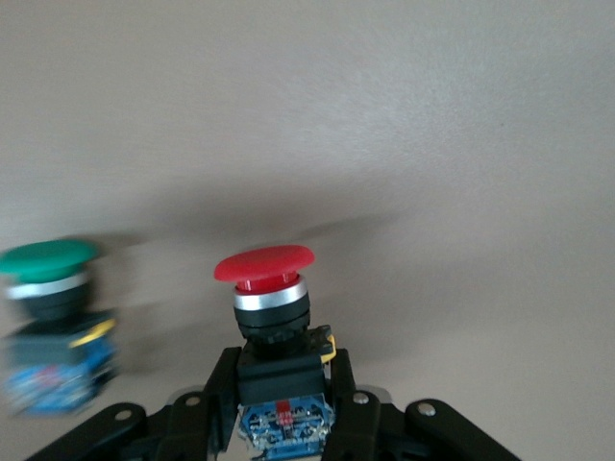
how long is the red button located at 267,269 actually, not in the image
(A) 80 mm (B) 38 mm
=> B
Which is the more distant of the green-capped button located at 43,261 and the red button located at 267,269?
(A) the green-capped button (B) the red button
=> A
